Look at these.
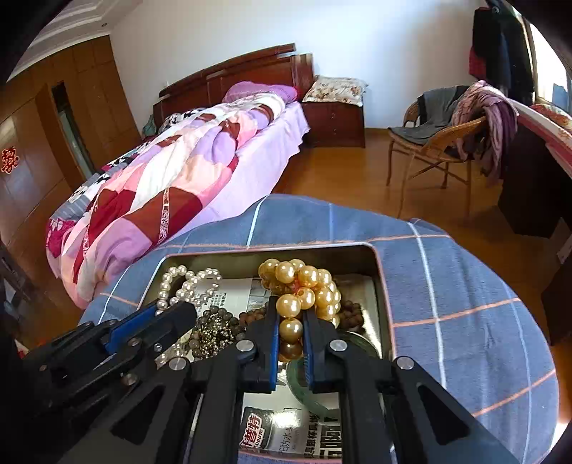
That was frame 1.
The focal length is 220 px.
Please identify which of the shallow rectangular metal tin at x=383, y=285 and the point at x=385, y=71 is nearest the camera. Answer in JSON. {"estimate": "shallow rectangular metal tin at x=383, y=285"}
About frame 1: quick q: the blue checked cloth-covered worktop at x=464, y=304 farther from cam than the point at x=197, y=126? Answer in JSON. {"estimate": false}
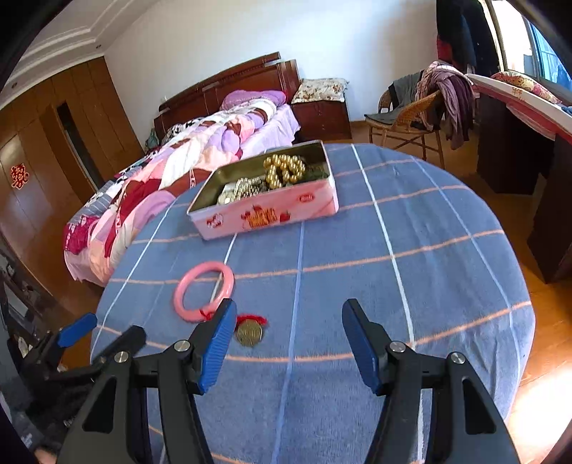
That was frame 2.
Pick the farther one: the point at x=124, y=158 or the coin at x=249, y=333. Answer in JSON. {"estimate": "point at x=124, y=158"}
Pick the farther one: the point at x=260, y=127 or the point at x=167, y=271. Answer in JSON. {"estimate": "point at x=260, y=127"}
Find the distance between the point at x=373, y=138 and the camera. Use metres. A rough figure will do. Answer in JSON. {"estimate_m": 1.48}
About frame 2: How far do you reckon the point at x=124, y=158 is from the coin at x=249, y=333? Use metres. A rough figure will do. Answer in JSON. {"estimate_m": 3.68}
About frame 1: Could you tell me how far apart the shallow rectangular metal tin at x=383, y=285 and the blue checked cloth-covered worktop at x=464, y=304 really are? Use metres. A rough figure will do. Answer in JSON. {"estimate_m": 0.09}
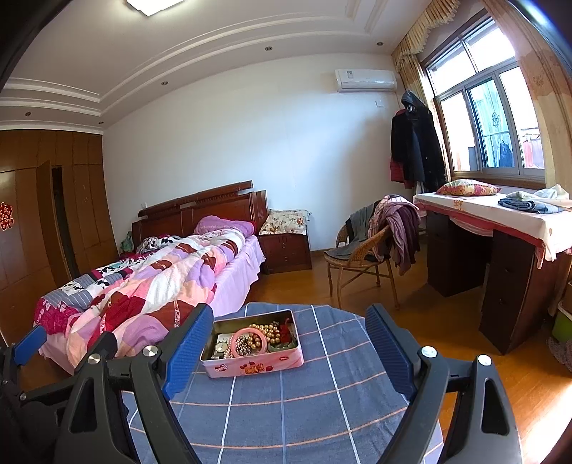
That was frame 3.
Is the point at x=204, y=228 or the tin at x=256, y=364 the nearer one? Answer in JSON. {"estimate": "tin at x=256, y=364"}
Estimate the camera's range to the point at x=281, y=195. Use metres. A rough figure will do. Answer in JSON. {"estimate_m": 2.57}
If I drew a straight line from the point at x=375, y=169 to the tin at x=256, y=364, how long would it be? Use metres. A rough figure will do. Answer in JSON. {"estimate_m": 2.62}
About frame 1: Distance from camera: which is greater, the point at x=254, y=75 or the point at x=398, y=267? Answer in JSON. {"estimate": "point at x=254, y=75"}
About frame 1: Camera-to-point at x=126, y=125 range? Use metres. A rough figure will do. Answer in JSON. {"estimate_m": 2.22}
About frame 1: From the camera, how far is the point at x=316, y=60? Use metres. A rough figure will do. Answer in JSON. {"estimate_m": 1.50}
